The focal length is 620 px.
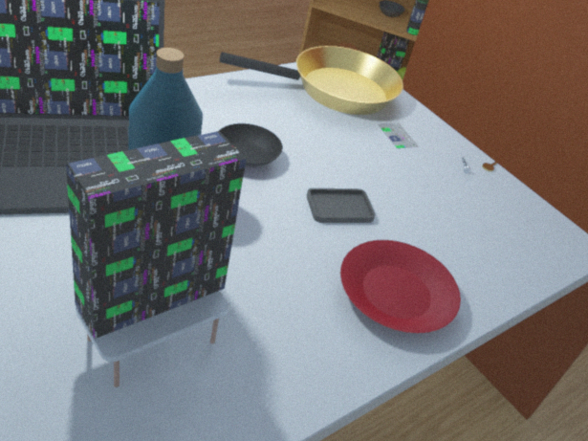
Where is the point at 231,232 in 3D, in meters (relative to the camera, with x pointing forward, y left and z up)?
(0.727, 0.072, -0.014)

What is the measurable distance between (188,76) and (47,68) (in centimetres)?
171.7

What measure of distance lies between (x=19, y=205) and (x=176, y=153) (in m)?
0.390

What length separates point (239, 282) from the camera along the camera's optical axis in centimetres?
89.9

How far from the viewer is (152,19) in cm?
105.5

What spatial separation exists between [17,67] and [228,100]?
389 millimetres

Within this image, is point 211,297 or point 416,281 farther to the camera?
point 416,281

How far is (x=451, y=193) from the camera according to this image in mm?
1163

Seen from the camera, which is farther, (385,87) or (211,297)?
(385,87)

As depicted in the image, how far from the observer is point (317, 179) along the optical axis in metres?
1.118

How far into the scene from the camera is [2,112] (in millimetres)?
1058

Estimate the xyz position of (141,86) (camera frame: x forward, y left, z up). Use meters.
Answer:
(1.101, 0.266, 0.233)

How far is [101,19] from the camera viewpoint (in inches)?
40.69

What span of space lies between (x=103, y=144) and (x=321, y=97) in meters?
0.461

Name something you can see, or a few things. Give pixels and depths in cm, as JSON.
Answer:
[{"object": "laptop", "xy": [29, 89], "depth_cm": 105.3}, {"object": "pan", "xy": [336, 77], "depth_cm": 141.1}, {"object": "bowl", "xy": [253, 143], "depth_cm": 115.4}, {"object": "plate", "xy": [400, 286], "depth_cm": 94.6}]

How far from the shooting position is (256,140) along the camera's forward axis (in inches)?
45.48

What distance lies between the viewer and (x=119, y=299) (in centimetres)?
68.5
